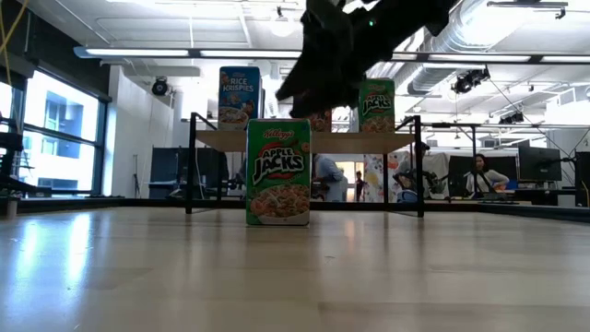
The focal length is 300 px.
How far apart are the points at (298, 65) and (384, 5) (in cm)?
12.1
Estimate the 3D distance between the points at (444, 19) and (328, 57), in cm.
15.2
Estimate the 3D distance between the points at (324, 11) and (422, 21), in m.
0.14
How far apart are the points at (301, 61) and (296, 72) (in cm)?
1.3
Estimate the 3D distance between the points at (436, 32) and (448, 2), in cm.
4.0
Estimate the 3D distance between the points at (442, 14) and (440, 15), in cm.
0.2
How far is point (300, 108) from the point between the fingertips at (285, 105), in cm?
3.1
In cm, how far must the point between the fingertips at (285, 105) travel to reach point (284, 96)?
3.4
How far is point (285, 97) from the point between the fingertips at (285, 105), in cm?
3.4
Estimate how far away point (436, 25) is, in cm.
35.9
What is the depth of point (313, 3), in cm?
29.1
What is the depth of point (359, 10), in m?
0.35
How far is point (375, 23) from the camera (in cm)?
34.2
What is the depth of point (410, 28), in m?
0.35
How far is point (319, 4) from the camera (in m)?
0.29
